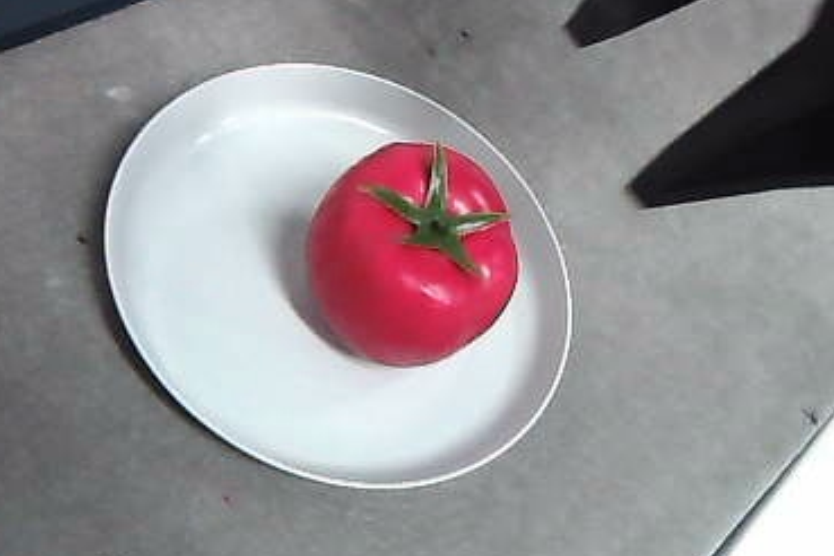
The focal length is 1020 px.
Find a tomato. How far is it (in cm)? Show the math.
Position in the image: (412, 254)
Endpoints: (364, 159), (458, 347)
Apparent span = √((458 - 364)² + (347 - 159)²) = 210 px
True span ≈ 7.7 cm
Distance = focal length · true span / apparent span = 1020 · 7.7 / 210 = 37.4 cm
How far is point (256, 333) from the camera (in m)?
0.387
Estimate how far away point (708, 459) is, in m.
0.457
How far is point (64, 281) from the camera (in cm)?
36.8
